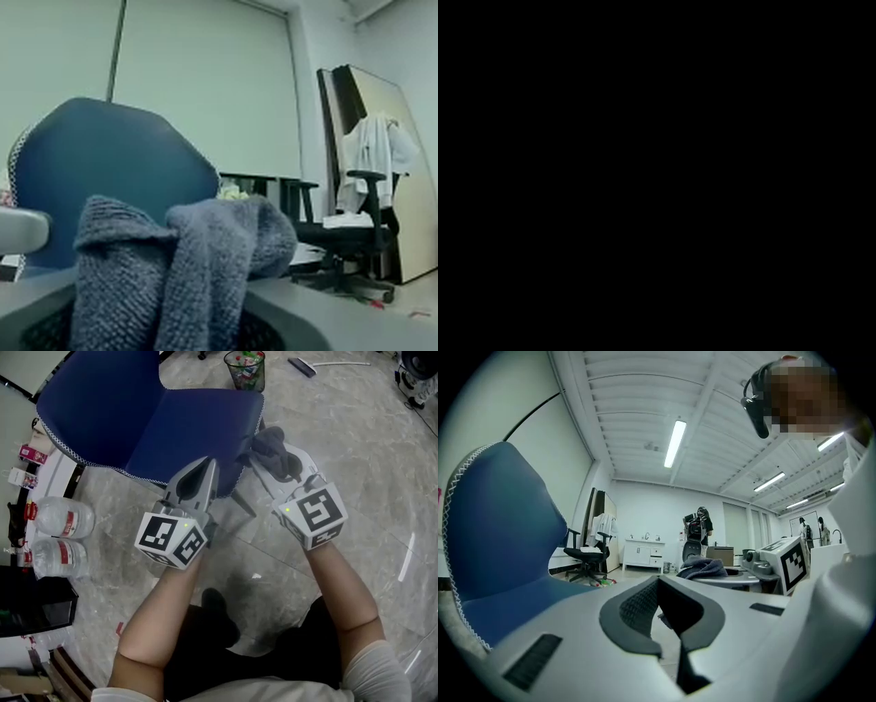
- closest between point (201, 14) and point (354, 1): Point (201, 14).
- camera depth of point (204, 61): 2.12 m.
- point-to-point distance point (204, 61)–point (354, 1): 2.38 m.
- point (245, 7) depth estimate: 2.41 m.
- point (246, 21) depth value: 2.40 m.
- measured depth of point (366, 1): 2.70 m.
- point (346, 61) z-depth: 2.73 m.
